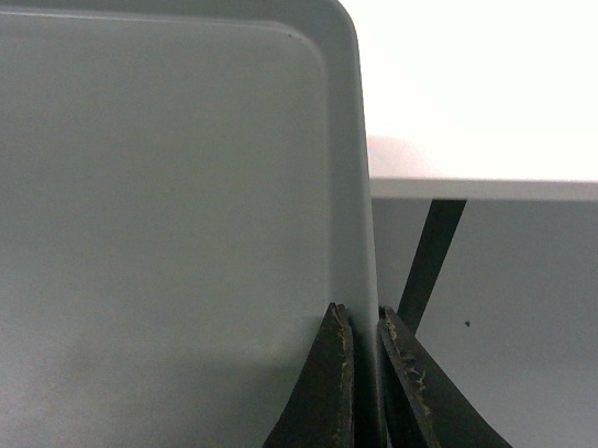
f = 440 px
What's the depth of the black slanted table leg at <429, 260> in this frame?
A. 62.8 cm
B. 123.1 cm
A.
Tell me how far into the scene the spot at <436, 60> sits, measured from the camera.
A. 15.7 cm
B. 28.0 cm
B.
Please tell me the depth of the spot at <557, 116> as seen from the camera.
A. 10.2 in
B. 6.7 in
A.
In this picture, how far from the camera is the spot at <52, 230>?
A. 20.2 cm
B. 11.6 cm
B.
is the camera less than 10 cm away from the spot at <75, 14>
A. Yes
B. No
B.
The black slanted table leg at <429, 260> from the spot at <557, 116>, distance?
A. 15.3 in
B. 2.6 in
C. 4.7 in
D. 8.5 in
A.
